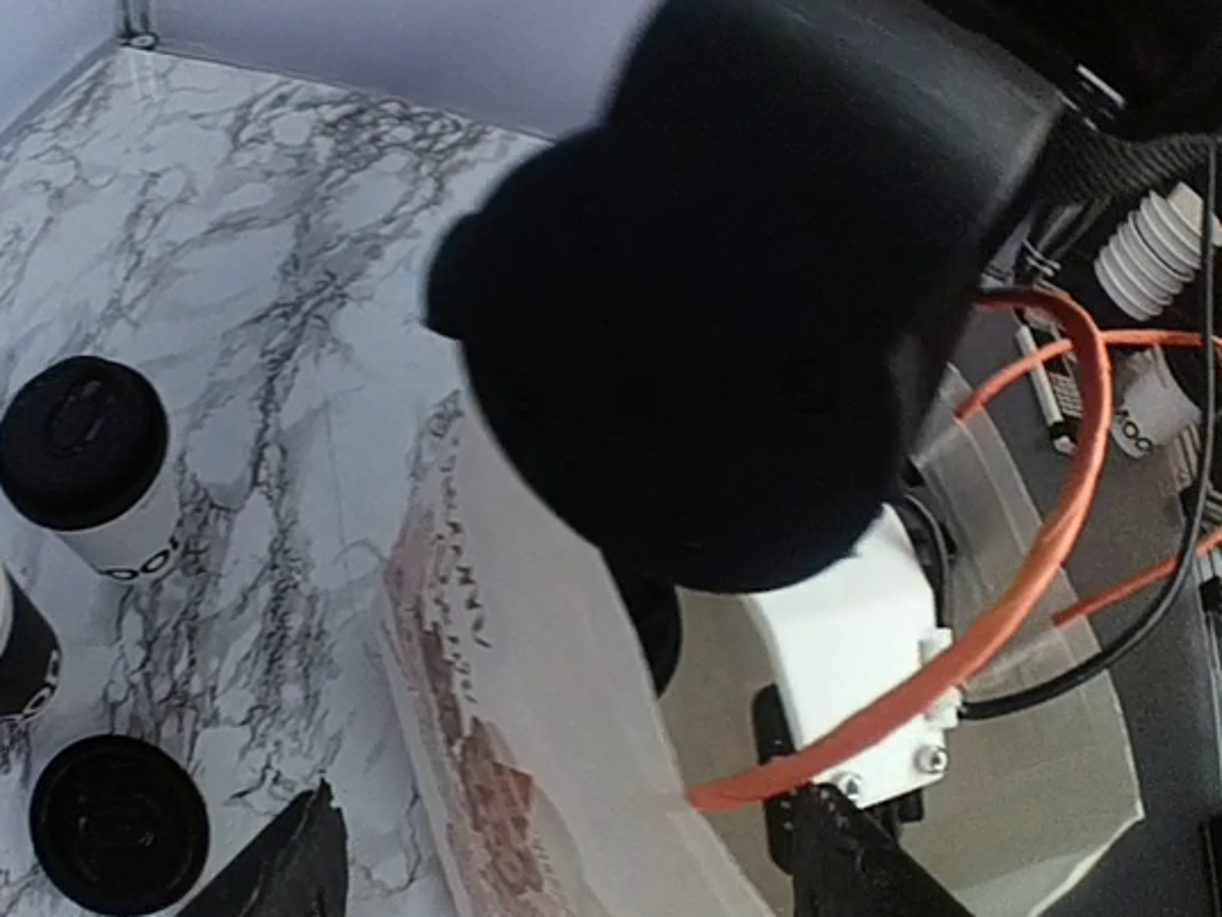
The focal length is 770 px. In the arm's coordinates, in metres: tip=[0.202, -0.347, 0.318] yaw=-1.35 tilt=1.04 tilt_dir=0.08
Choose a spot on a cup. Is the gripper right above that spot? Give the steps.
Cup: at (83, 466)
Spot straight below the gripper: (437, 874)
Error right in the image: about -0.174 m
Error up in the image: about 0.146 m
Image right, in the arm's axes = (cos(yaw), sin(yaw)) = (cos(-1.35), sin(-1.35)) = (0.219, -0.976)
Image up, in the arm's axes = (-sin(yaw), cos(yaw)) = (0.976, 0.219)
Move = error right * image right + error up * image up = -0.174 * (0.219, -0.976) + 0.146 * (0.976, 0.219) = (0.104, 0.202) m
Goal = tip + move = (0.202, -0.347) + (0.104, 0.202) = (0.306, -0.145) m
Length of the move = sqrt(0.104^2 + 0.202^2) = 0.227 m
Lined up (within 0.02 m)? 0.227 >= 0.02, so no
